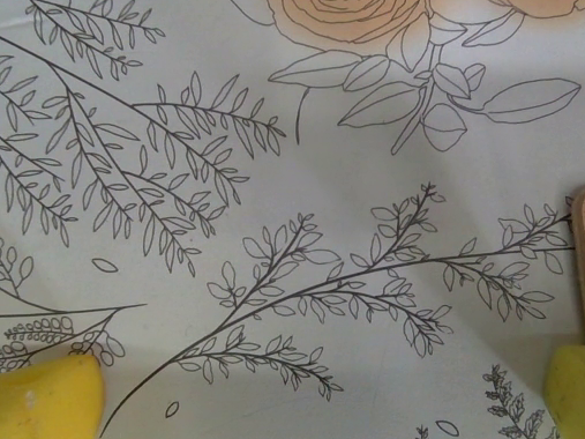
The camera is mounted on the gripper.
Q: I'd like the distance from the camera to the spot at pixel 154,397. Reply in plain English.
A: It's roughly 3.9 inches from the lens.
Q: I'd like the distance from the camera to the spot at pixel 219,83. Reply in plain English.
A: It's roughly 3.8 inches from the lens.
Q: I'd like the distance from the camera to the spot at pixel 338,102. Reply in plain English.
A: It's roughly 3.7 inches from the lens.
